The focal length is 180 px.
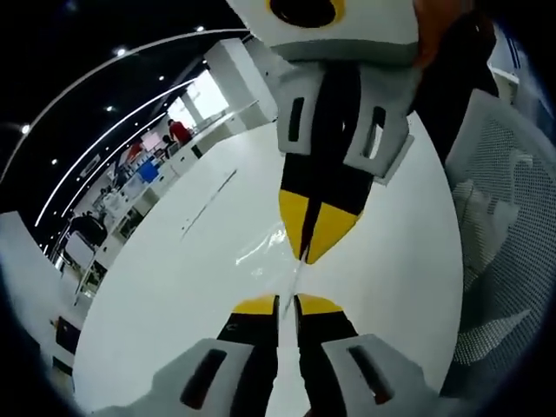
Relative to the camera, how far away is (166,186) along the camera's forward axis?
79.86 inches

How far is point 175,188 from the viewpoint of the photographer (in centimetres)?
89.4

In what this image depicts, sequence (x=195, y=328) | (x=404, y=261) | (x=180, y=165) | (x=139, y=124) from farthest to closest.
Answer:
(x=139, y=124)
(x=180, y=165)
(x=195, y=328)
(x=404, y=261)

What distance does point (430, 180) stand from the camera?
0.234 metres

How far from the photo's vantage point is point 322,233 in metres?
0.105

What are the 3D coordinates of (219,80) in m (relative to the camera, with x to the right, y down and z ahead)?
(-1.746, -3.549, 3.924)

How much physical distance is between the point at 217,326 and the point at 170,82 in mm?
6368

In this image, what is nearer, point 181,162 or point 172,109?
point 181,162

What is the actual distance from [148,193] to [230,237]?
2453 mm

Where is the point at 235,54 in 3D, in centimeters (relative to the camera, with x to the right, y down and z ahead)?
(-117.6, -388.1, 326.2)

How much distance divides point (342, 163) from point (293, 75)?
61mm

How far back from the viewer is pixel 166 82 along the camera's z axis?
367.6 cm

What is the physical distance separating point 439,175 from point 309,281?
281 mm

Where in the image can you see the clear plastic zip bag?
(261,251)

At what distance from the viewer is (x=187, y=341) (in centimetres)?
20.9

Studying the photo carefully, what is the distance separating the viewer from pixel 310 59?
2.97 inches

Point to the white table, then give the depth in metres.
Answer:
(174, 294), 0.299 metres

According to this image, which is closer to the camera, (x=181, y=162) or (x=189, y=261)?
(x=189, y=261)

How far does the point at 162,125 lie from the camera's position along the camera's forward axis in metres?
5.064
